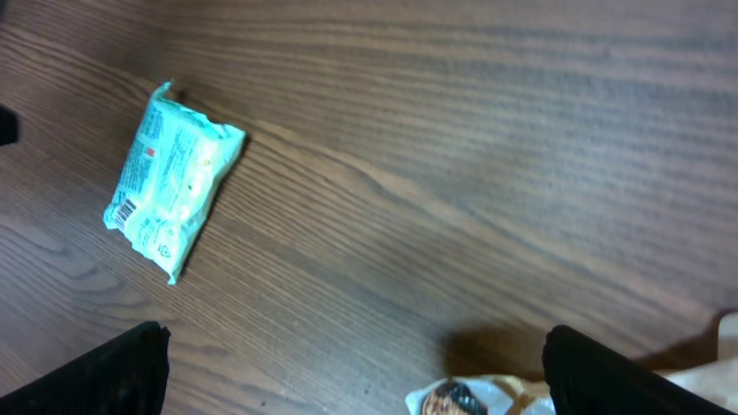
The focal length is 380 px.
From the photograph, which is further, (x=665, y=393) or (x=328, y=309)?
(x=328, y=309)

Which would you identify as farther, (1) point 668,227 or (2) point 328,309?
(2) point 328,309

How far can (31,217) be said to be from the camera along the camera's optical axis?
33.9 centimetres

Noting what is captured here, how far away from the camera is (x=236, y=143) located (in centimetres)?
25.1

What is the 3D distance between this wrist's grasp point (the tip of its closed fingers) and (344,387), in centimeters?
17.2

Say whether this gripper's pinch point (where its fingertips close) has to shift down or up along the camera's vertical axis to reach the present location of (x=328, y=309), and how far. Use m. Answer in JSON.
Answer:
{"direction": "down", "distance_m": 0.034}

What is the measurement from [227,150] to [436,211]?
0.466 feet

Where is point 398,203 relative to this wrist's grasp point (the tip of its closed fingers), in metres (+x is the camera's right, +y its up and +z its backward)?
(0.020, 0.036, -0.137)

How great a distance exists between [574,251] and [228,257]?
0.736 feet

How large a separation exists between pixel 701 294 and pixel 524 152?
0.11 metres

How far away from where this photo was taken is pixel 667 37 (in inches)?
7.38

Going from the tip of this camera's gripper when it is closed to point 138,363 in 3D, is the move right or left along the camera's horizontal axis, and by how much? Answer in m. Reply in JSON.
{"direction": "left", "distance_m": 0.050}

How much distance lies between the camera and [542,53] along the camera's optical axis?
205 mm

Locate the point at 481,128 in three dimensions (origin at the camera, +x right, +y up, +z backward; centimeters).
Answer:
(6.7, 4.5, -21.6)

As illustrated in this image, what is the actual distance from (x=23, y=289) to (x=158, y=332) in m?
0.37

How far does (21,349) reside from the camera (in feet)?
1.14

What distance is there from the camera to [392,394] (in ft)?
0.77

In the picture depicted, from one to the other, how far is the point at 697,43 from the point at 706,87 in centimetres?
2.2

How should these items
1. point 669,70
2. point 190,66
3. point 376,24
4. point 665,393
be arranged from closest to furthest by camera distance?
point 665,393 → point 669,70 → point 376,24 → point 190,66

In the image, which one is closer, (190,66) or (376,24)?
(376,24)

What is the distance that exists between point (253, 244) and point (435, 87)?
0.16 meters

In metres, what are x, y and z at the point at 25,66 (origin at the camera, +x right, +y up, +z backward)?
(-0.310, 0.127, -0.339)

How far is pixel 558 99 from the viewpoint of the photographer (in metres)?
0.20

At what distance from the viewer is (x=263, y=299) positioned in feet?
0.86

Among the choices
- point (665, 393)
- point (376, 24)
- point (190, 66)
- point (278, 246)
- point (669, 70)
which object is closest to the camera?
point (665, 393)

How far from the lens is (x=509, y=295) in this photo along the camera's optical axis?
212mm

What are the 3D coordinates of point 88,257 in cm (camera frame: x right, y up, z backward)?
(-23.8, -4.4, -31.7)
